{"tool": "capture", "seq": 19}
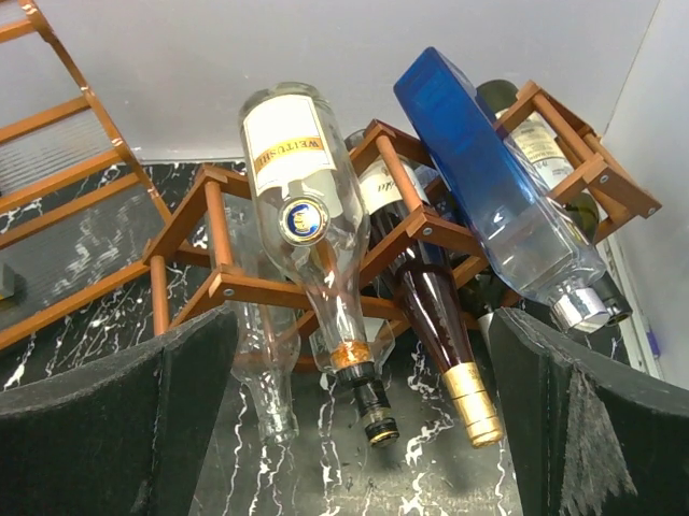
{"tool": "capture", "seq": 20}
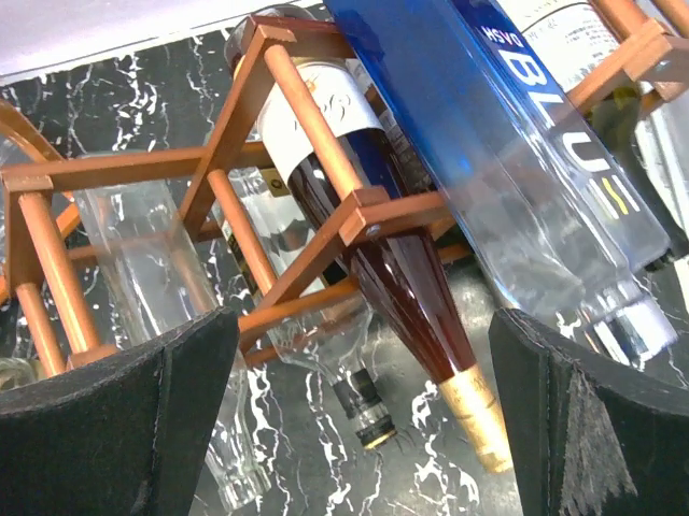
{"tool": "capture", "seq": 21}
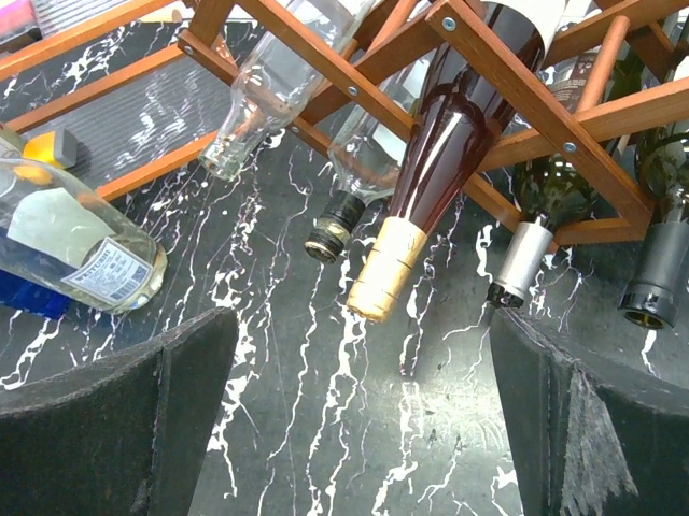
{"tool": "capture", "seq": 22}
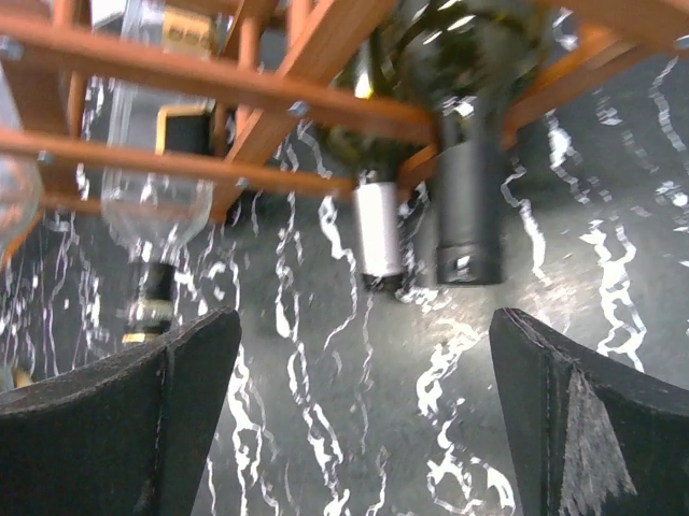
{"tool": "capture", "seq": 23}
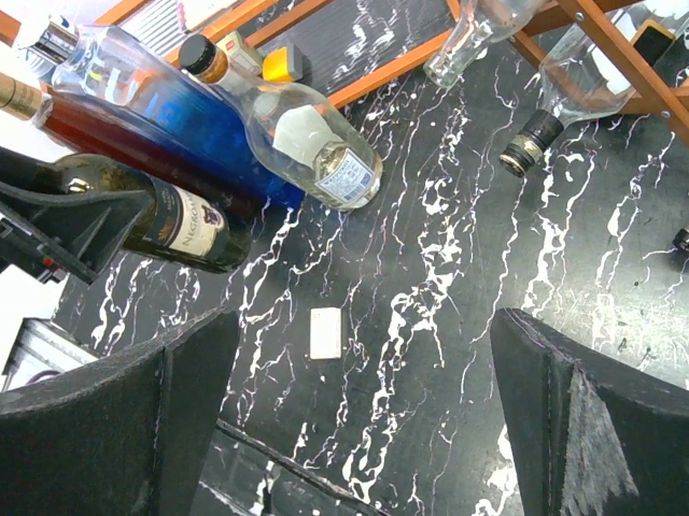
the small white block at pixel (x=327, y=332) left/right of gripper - Left.
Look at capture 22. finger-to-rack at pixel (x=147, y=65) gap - 0.128 m.
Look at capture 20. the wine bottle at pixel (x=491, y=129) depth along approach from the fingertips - 0.097 m.
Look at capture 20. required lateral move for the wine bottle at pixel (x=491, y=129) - Right.
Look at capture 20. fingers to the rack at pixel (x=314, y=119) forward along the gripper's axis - 0.120 m.
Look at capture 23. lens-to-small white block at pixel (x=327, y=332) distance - 0.519 m.
